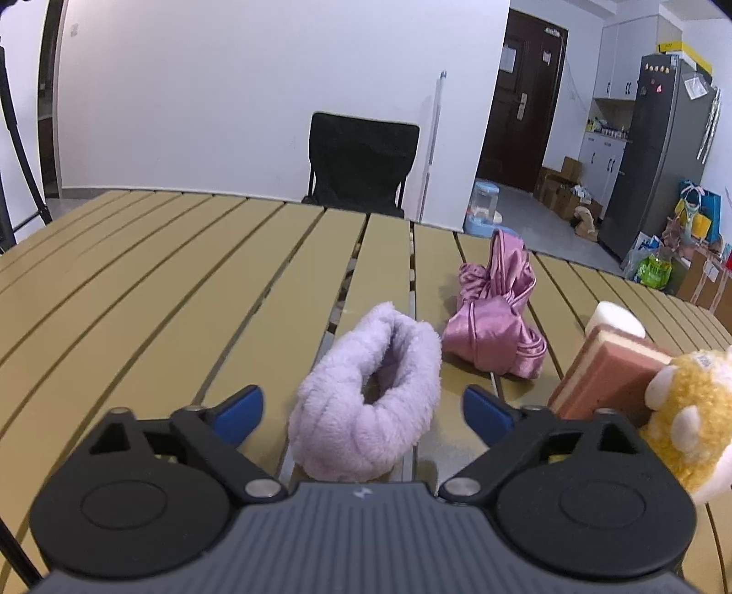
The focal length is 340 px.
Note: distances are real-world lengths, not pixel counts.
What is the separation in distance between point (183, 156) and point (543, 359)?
195.1 cm

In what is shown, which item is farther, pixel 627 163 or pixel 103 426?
pixel 627 163

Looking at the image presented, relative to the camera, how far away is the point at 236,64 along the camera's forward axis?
127.4cm

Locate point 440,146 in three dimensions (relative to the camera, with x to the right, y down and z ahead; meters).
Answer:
(0.348, -0.731, 1.419)

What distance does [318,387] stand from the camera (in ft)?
0.419

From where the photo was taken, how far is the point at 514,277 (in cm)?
24.2

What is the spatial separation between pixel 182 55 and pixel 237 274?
181.5 centimetres

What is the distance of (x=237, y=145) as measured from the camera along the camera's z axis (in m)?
1.509

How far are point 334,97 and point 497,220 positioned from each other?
105.3 cm

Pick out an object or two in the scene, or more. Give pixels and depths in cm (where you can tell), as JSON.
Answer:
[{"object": "white foam disc", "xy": [615, 315], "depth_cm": 25.5}, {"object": "yellow plush toy", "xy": [690, 411]}, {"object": "pink sponge block", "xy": [603, 370], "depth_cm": 14.4}, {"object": "fluffy lilac band", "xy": [370, 392]}, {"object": "slatted table", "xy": [182, 283], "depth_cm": 25.8}]

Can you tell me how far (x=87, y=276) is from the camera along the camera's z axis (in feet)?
0.807

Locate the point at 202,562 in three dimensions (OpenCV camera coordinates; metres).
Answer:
(-0.025, 0.039, 0.037)

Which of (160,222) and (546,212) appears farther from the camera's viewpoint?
(546,212)

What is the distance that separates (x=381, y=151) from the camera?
3.396 feet

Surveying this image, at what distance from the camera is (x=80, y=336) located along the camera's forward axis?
186 mm

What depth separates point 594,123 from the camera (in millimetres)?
2824

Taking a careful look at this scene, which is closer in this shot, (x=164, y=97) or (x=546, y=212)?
(x=164, y=97)

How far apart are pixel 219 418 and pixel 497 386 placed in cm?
17.6
